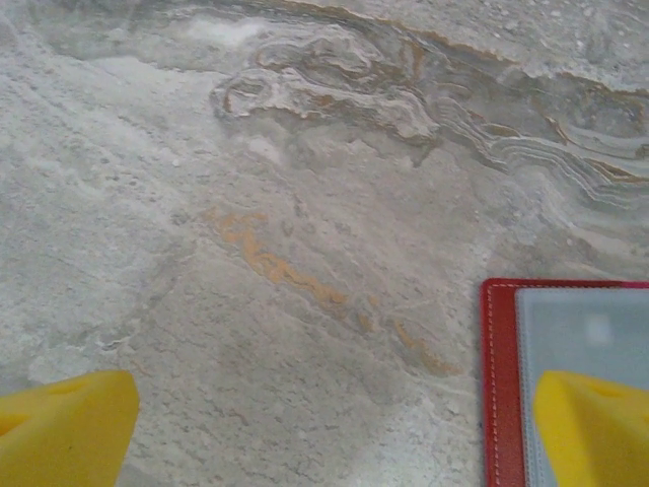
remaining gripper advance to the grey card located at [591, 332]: 0.06 meters.
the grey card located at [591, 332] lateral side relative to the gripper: Right.
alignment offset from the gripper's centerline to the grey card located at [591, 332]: Right: 0.10 meters / down: 0.03 meters.
